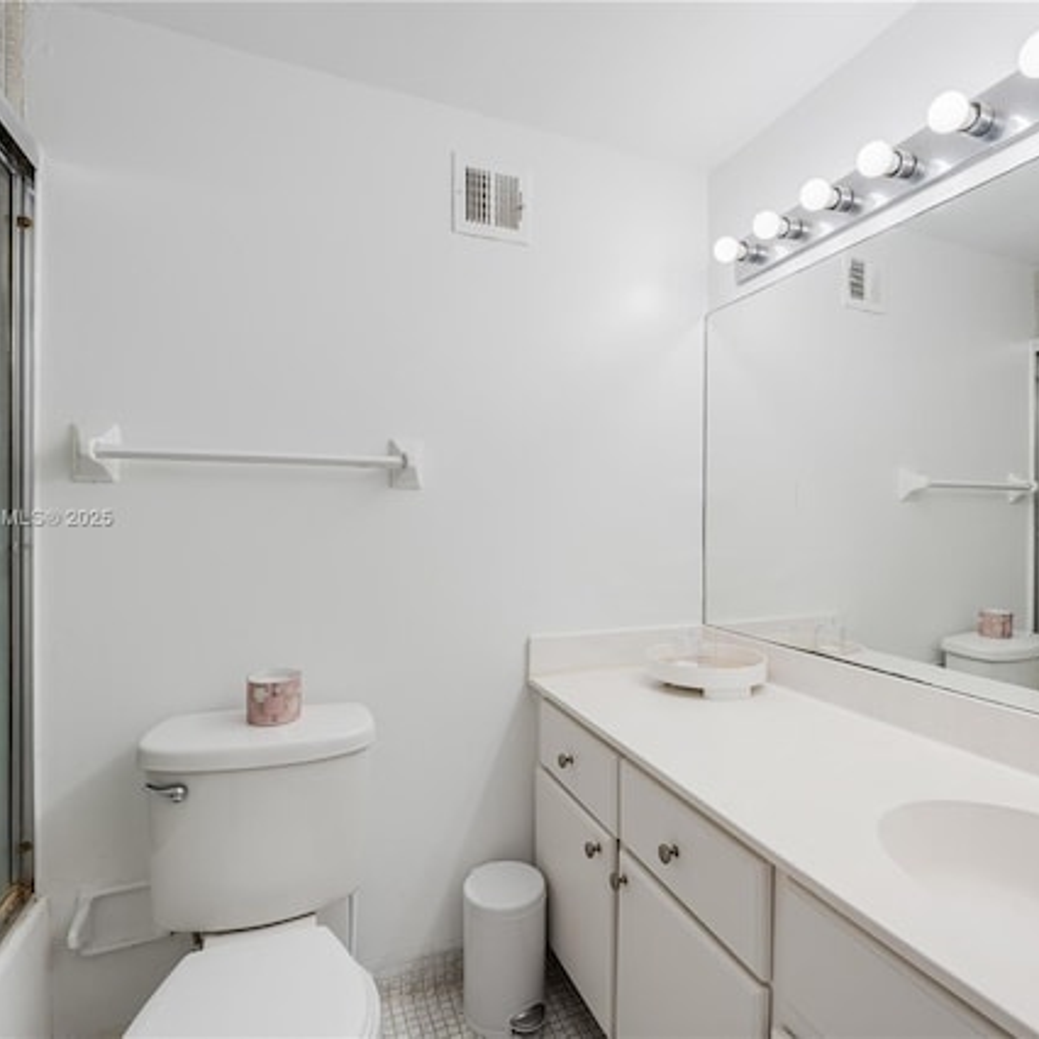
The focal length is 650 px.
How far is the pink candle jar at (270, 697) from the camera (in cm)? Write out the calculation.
Edges: (274, 669), (274, 726)
True size ≈ 12.1 cm
Size in pixels = 726 - 669 = 57 px
Distance = focal length · true size / size in pixels = 650 · 12.1 / 57 = 138.0 cm
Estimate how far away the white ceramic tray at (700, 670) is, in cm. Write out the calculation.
Edges: (649, 670), (768, 670)
True size ≈ 28.9 cm
Size in pixels = 768 - 649 = 119 px
Distance = focal length · true size / size in pixels = 650 · 28.9 / 119 = 157.9 cm
